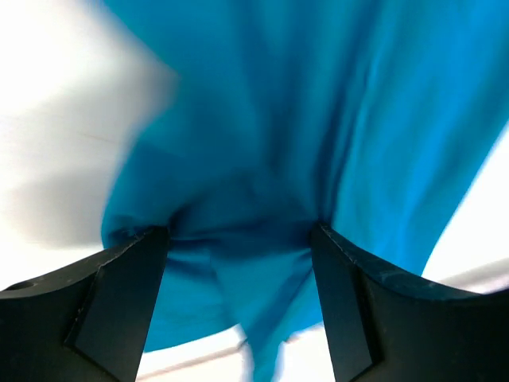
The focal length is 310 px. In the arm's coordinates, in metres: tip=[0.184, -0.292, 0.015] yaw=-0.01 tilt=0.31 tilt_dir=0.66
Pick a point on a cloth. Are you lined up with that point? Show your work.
Cloth: at (351, 114)
Where the gripper would land: (237, 229)
Error right in the image ≈ 0.048 m
Error up in the image ≈ 0.053 m
Image right, in the arm's axes = (cos(yaw), sin(yaw)) = (cos(-0.01), sin(-0.01)) = (1.000, -0.010)
Image up, in the arm's axes = (-sin(yaw), cos(yaw)) = (0.010, 1.000)
Move = error right × image right + error up × image up = 0.048 × (1.000, -0.010) + 0.053 × (0.010, 1.000) = (0.049, 0.053) m
New position = tip + move = (0.184, -0.292) + (0.049, 0.053) = (0.233, -0.239) m
Length of the move = √(0.049² + 0.053²) = 0.072 m
Lined up (within 0.02 m)? 0.072 ≥ 0.02, so no
